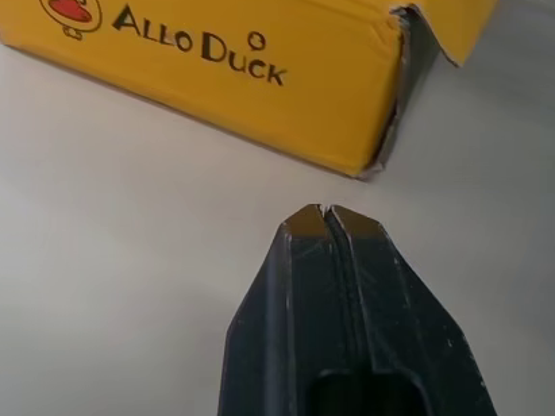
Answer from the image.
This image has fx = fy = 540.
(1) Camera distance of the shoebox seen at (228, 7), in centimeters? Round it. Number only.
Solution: 17
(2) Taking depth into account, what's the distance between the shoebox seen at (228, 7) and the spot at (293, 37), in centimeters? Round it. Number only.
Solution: 2
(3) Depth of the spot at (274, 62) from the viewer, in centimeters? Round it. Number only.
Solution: 17
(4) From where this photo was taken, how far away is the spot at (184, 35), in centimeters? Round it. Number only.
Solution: 18
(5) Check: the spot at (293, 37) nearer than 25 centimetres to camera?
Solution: Yes
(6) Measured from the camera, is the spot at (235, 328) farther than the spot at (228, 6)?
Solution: No
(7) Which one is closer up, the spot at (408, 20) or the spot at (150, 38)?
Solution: spot at (408, 20)
